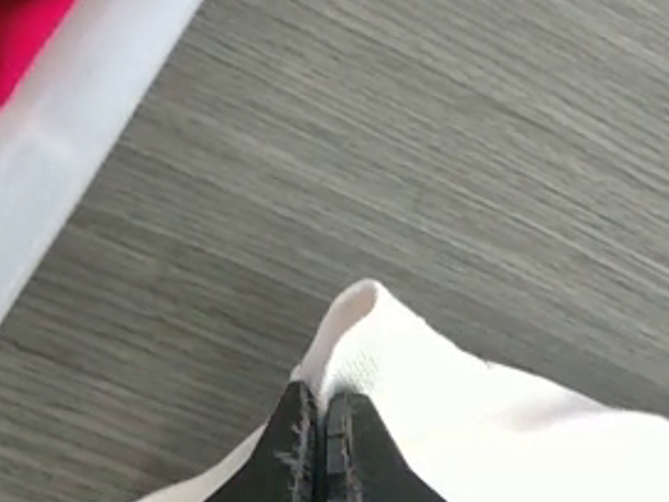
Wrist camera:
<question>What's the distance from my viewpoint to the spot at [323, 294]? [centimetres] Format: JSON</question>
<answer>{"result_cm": 23.7}</answer>
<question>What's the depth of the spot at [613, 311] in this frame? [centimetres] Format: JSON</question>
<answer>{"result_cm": 26.5}</answer>
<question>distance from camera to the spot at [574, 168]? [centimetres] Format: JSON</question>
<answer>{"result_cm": 26.7}</answer>
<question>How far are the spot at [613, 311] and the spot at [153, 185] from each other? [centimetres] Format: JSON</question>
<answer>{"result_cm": 12.9}</answer>
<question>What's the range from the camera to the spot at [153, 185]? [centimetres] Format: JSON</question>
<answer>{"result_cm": 22.6}</answer>
